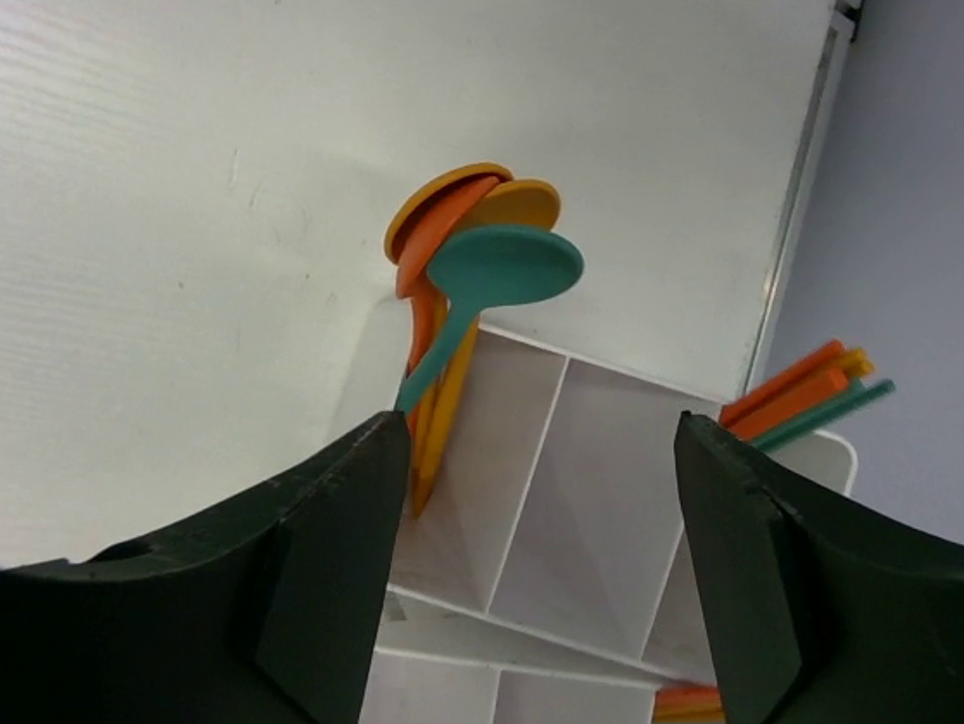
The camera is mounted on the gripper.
distance from fingertips to the teal spoon:
5.1 centimetres
